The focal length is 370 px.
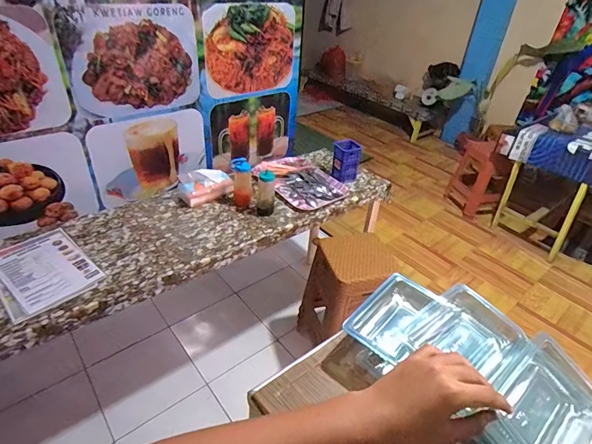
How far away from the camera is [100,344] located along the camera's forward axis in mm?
1711

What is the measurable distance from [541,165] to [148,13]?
8.011ft

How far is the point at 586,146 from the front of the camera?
2253mm

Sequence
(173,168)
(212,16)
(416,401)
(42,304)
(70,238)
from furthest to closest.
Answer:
(173,168)
(212,16)
(70,238)
(42,304)
(416,401)

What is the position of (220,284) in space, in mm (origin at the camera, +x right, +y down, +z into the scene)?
(-403, 335, 1996)

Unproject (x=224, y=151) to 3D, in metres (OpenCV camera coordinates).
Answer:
(-0.418, -0.415, 2.198)

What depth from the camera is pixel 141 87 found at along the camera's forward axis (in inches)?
66.89

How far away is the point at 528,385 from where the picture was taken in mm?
490

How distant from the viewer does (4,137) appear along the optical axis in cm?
138.9

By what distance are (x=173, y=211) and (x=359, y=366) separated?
3.452ft

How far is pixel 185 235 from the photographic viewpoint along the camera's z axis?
4.385 feet

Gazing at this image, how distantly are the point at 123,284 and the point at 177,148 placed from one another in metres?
0.972

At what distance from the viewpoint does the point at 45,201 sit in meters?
1.660

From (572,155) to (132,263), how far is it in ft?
8.368

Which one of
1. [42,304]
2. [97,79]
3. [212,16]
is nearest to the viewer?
[42,304]

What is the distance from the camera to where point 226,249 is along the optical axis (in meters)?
1.287

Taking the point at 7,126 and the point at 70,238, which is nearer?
the point at 70,238

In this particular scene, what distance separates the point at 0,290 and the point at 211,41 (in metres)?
1.383

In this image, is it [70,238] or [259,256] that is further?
[259,256]

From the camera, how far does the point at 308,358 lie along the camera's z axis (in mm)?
607

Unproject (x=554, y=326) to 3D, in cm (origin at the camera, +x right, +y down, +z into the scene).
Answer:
(147.7, 59.7, 213.7)

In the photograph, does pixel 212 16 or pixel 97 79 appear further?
pixel 212 16

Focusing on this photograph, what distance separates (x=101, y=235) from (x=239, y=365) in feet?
3.057
